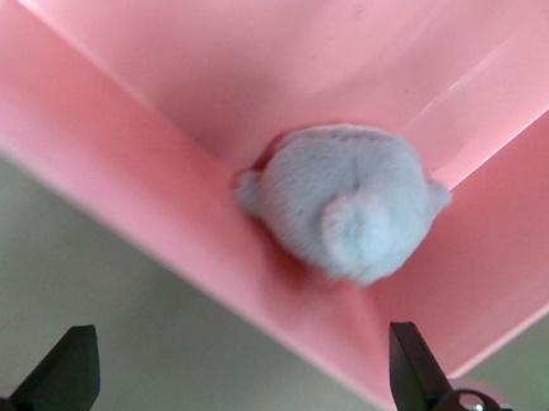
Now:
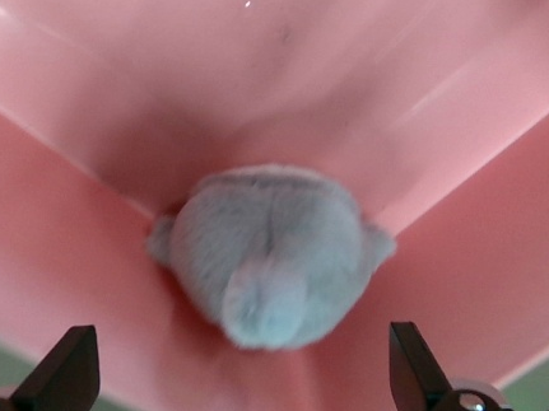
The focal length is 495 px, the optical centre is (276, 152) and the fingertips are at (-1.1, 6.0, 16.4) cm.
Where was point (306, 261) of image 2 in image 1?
[389, 196]
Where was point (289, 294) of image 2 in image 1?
[379, 220]
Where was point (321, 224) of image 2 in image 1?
[397, 168]
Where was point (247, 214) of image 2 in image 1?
[334, 160]
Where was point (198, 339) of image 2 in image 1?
[286, 274]
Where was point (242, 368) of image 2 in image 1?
[321, 302]
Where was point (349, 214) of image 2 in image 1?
[416, 164]
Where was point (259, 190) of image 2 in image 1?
[341, 141]
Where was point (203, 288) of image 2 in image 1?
[296, 223]
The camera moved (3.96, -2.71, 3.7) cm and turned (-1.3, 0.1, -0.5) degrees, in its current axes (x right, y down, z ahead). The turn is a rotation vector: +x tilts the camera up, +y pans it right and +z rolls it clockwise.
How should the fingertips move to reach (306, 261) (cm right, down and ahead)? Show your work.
Same point in image 1: (389, 196)
Lens distortion: small
With the camera's turn undone = (389, 196) rotated by (1.3, -0.1, 0.5) degrees = (388, 186)
Parallax in x = 388 - 306 = 82 px
Pixels from centre = 388 - 276 = 112 px
Depth = (focal length × move right - pixels from centre × move ahead) / parallax = (495 × 3.96 - 112 × 3.7) / 82 = (1960.2 - 414.4) / 82 = 1545.8 / 82 = 18.9 cm
Right of the camera = (x - centre x) × depth / focal length = (306 - 276) × 18.9 / 495 = 1.1 cm
Down from the camera = (y - centre y) × depth / focal length = (261 - 152) × 18.9 / 495 = 4.2 cm
Offset = (right, down, depth) - fingertips = (1.1, 4.2, 18.9) - (-1.1, 6.0, 16.4) = (2.2, -1.8, 2.5) cm
Between the fingers? no
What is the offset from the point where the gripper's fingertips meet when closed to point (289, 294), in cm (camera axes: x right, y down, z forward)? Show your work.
Same point in image 1: (379, 220)
Lens distortion: small
With the camera's turn undone = (379, 220) rotated by (1.3, -0.1, 0.5) degrees = (377, 209)
Parallax in x = 377 - 289 = 88 px
Pixels from centre = 377 - 276 = 101 px
Depth = (focal length × move right - pixels from centre × move ahead) / parallax = (495 × 3.96 - 101 × 3.7) / 88 = (1960.2 - 373.7) / 88 = 1586.5 / 88 = 18.0 cm
Right of the camera = (x - centre x) × depth / focal length = (289 - 276) × 18.0 / 495 = 0.5 cm
Down from the camera = (y - centre y) × depth / focal length = (294 - 152) × 18.0 / 495 = 5.2 cm
Offset = (right, down, depth) - fingertips = (0.5, 5.2, 18.0) - (-1.1, 6.0, 16.4) = (1.6, -0.8, 1.6) cm
Between the fingers? no
